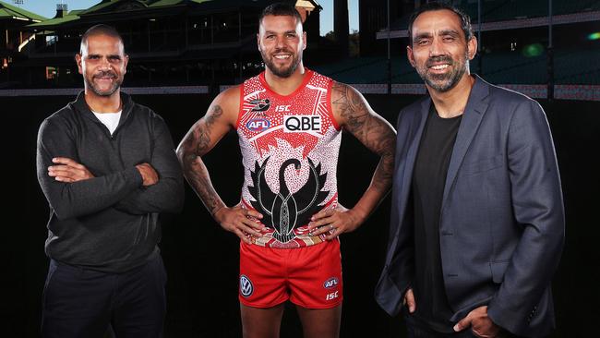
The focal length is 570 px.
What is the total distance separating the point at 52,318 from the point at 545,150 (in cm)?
234

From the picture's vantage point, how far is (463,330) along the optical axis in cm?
233

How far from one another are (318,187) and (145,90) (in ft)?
114

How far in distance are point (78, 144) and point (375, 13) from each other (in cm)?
3569

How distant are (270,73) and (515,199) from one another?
162 cm

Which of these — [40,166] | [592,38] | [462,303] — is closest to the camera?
[462,303]

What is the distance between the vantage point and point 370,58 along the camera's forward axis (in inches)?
1427

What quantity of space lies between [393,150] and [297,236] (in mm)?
756

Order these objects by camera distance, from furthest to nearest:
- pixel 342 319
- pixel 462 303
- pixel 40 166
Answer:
pixel 342 319 > pixel 40 166 > pixel 462 303

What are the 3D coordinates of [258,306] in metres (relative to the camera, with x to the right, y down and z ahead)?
(-0.23, 0.78, 3.26)

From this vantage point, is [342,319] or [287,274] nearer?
[287,274]

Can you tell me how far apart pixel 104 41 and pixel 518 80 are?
2382 cm

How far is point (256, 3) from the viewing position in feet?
123

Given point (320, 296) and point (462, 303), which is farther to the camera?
point (320, 296)

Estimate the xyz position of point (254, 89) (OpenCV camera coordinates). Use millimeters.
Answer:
(-266, -466, 3332)

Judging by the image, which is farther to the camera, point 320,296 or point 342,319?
point 342,319

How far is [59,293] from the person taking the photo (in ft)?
9.02

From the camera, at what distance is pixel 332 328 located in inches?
129

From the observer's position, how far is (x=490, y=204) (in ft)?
7.35

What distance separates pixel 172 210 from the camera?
118 inches

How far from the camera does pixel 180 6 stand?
1535 inches

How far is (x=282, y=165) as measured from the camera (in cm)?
325

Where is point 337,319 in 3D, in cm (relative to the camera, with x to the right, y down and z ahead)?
(22, 87, 331)
